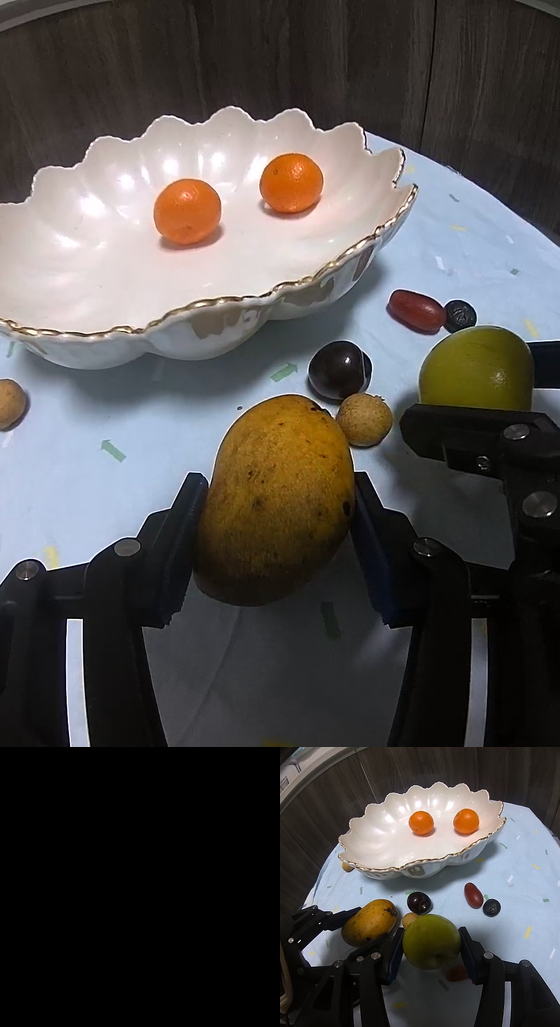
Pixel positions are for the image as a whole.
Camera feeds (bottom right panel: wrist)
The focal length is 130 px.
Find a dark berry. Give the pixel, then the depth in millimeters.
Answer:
(491, 907), 131 millimeters

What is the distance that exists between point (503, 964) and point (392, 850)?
22.9 cm

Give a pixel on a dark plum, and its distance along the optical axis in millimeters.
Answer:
[419,902], 146 millimeters

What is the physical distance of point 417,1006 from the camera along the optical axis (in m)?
0.099

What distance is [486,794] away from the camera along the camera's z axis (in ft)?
0.598

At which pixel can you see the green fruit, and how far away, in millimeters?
[431,942], 83 millimeters

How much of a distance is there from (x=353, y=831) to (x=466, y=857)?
8.61 inches

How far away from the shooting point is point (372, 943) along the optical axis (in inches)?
4.60

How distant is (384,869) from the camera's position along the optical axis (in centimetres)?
13.4

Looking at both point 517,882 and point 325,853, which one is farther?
point 325,853

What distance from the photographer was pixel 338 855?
6.22 inches

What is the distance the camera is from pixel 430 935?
0.086 m

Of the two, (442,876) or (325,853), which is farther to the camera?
(325,853)

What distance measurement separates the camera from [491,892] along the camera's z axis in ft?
0.493

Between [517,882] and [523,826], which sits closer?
[517,882]

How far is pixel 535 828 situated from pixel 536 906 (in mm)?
202

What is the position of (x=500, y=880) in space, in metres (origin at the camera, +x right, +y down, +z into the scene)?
(0.108, -0.011, 0.156)

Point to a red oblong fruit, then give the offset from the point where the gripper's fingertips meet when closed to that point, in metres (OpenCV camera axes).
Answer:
(473,895), offset (0.049, -0.035, 0.017)

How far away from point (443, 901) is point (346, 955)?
0.158 m

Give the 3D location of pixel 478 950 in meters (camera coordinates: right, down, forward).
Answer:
(0.040, 0.043, 0.077)

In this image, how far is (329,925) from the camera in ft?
0.404
